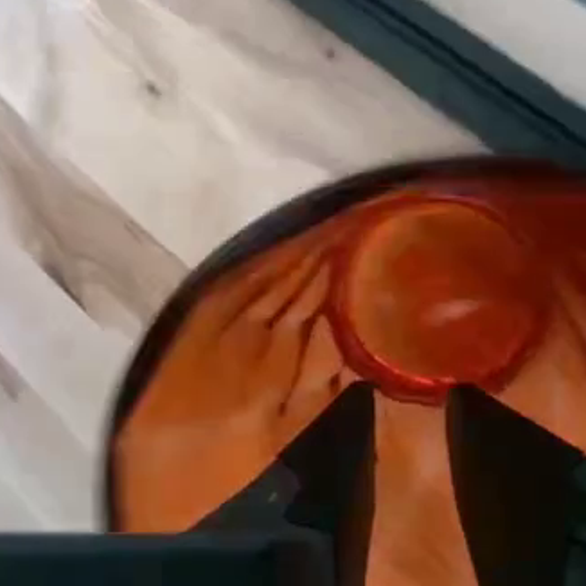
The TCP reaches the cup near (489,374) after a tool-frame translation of 2.9 cm right, 2.4 cm down and 6.2 cm forward.
